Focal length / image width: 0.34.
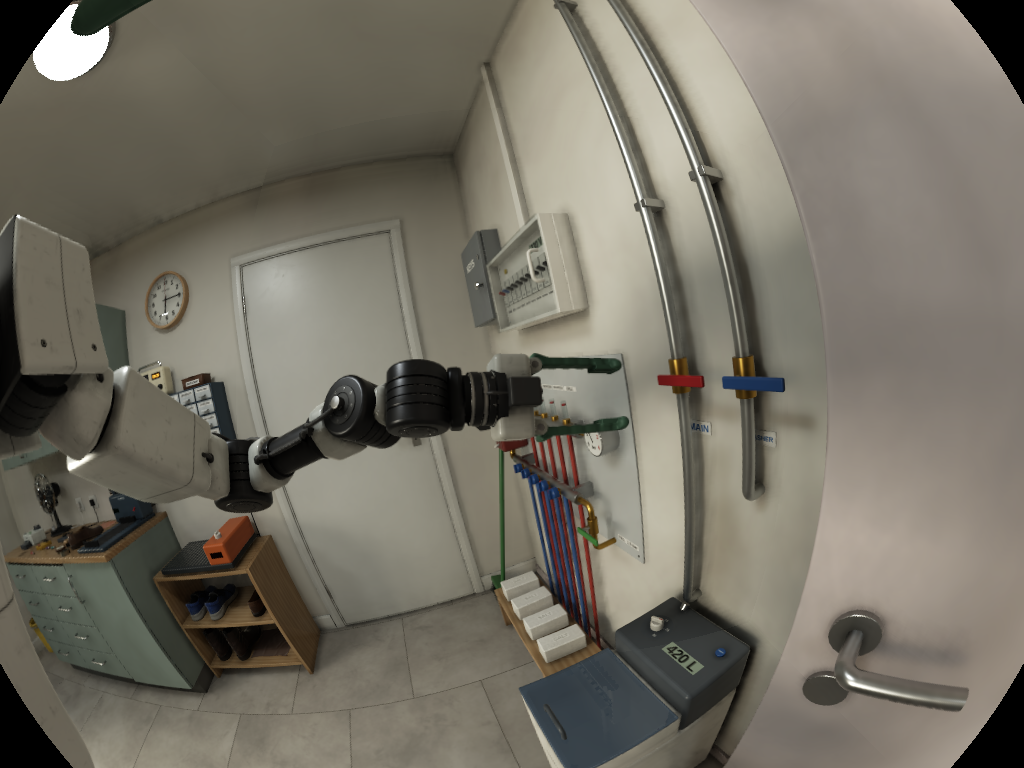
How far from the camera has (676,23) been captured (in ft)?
1.049

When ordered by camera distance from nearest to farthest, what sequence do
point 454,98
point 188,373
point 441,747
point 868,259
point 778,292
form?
point 868,259
point 778,292
point 441,747
point 454,98
point 188,373

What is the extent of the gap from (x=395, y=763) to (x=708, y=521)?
134.5cm

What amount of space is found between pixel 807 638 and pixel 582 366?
407 millimetres

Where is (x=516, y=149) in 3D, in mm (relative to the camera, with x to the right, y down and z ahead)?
(15, -773, 981)

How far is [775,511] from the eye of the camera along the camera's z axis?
1.442ft

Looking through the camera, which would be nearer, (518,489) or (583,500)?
(583,500)

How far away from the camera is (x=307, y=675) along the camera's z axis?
1.084 meters

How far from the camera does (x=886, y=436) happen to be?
12.8cm

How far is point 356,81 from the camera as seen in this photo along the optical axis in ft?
2.880

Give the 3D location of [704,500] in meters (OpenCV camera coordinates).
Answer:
(0.384, 0.233, 0.603)

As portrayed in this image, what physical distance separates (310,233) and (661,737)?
2161 mm

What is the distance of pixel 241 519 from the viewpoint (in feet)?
4.134

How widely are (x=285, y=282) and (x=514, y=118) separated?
125.1 cm

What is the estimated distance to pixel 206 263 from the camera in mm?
1228

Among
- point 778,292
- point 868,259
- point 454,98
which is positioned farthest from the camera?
point 454,98

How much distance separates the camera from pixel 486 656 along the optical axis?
1.248m

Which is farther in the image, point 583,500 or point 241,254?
point 241,254

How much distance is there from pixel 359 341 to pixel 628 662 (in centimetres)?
159.1

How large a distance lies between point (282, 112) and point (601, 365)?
1520mm

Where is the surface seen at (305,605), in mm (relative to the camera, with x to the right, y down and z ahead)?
(-1124, 1205, 1415)

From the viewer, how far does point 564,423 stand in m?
1.030

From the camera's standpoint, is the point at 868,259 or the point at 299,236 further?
the point at 299,236
